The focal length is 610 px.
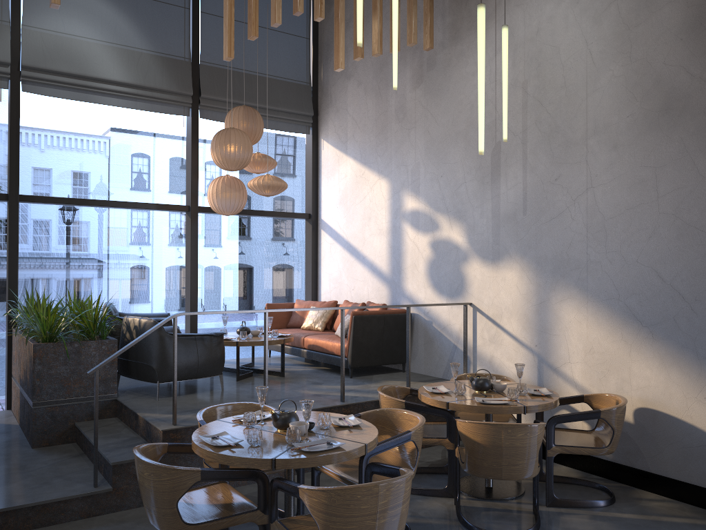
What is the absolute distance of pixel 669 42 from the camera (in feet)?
15.4

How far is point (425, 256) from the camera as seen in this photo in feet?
23.0

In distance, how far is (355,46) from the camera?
613 cm

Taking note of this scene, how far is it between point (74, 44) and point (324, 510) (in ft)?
21.6

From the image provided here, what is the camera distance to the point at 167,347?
18.4ft

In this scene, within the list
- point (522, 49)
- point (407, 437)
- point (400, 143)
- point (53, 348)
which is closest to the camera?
point (407, 437)

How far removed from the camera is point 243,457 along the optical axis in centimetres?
313

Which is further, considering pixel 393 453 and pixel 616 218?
pixel 616 218

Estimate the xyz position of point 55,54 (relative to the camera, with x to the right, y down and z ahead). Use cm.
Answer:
(-343, -242, 705)

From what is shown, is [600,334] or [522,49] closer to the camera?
[600,334]

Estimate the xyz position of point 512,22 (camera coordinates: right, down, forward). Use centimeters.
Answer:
(156, -237, 597)

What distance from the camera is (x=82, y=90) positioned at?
7250mm

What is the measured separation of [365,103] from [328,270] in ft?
7.77

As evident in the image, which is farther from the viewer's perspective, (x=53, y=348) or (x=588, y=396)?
(x=53, y=348)

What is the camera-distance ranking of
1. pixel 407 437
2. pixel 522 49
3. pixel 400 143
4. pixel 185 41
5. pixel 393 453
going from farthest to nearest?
pixel 185 41, pixel 400 143, pixel 522 49, pixel 393 453, pixel 407 437

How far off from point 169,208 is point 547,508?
565cm

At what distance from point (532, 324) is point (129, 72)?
559 cm

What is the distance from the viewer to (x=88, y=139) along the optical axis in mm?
23243

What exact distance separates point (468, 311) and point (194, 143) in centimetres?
418

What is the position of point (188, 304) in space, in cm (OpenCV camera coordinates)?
(-215, 52, 798)

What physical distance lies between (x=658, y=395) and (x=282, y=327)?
5009 millimetres

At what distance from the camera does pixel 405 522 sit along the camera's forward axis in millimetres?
2910

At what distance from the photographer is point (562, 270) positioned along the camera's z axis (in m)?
5.47
